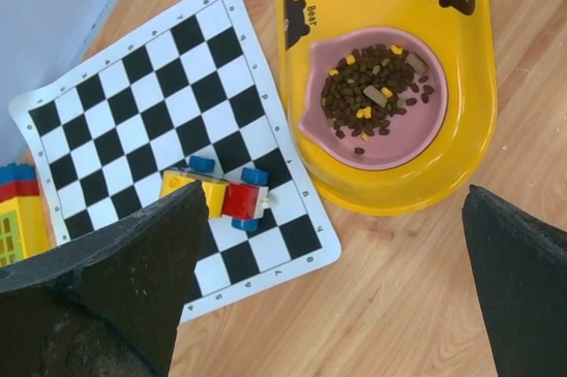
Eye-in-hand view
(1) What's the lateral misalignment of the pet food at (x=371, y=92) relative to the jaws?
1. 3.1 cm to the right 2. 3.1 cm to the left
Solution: 1
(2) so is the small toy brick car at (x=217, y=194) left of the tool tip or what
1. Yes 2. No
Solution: 1
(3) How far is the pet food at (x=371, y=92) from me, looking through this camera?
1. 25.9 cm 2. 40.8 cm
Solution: 2
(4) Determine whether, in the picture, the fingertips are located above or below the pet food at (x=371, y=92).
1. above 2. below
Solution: 2
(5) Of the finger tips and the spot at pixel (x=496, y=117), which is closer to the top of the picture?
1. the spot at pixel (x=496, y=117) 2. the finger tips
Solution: 1
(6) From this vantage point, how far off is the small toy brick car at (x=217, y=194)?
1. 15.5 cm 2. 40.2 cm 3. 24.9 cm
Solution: 2
